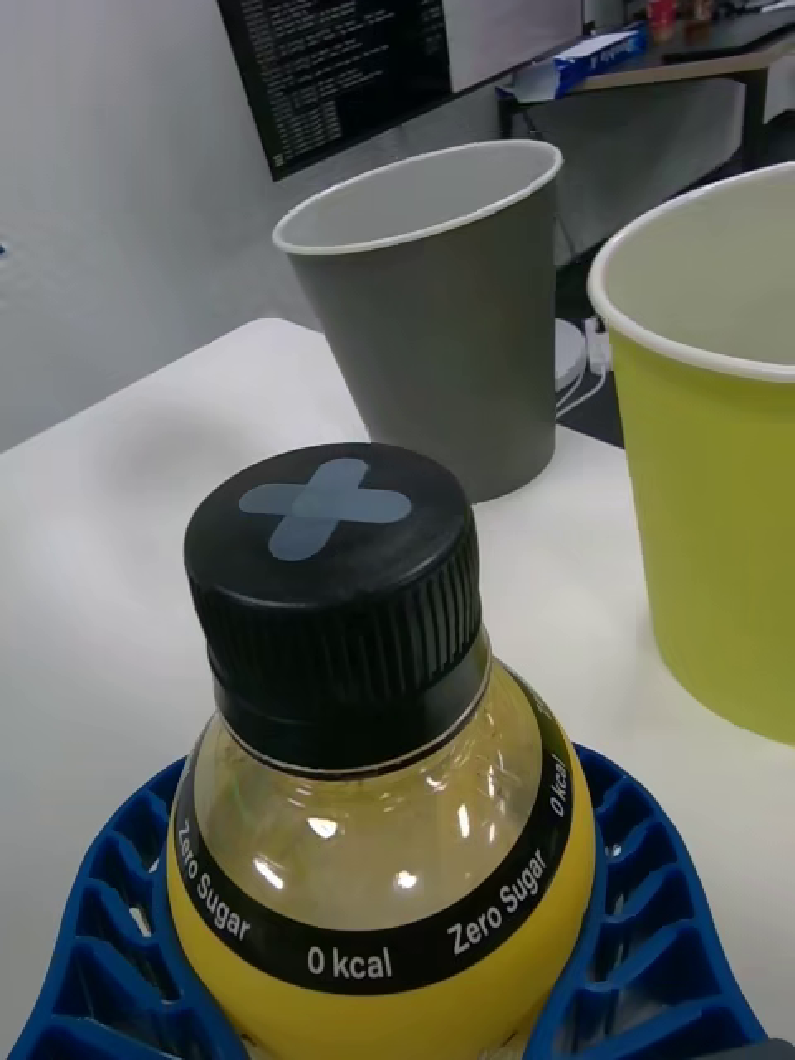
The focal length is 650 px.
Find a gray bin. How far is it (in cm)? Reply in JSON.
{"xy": [439, 303], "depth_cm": 41.8}
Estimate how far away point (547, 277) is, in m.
0.453
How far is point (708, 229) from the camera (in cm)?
32.4
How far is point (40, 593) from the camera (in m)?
0.611
